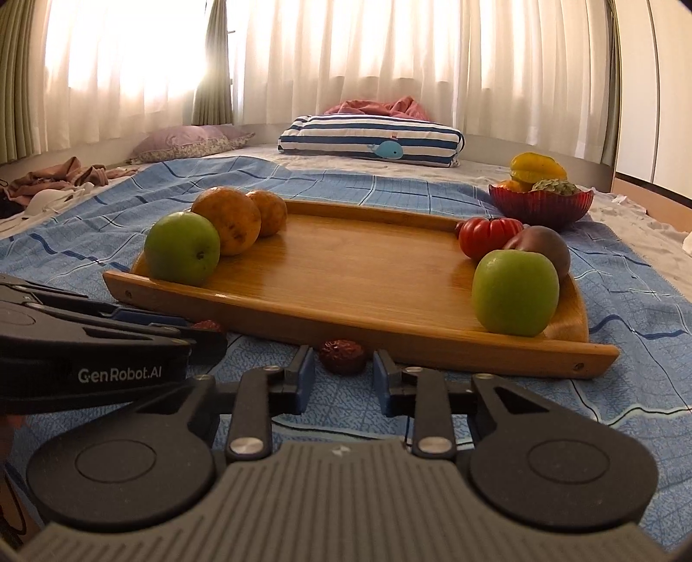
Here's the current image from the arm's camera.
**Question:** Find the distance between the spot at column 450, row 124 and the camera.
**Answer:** about 151.1 centimetres

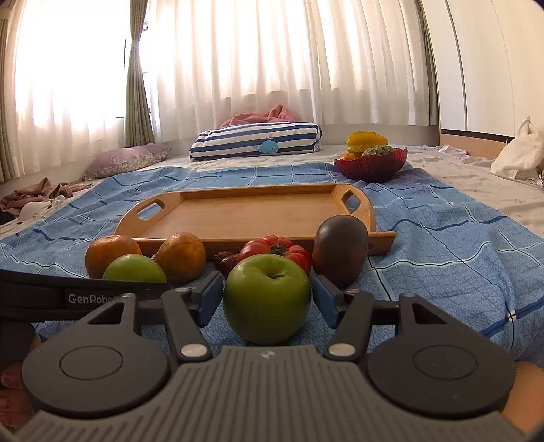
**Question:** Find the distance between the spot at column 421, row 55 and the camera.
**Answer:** about 139.7 centimetres

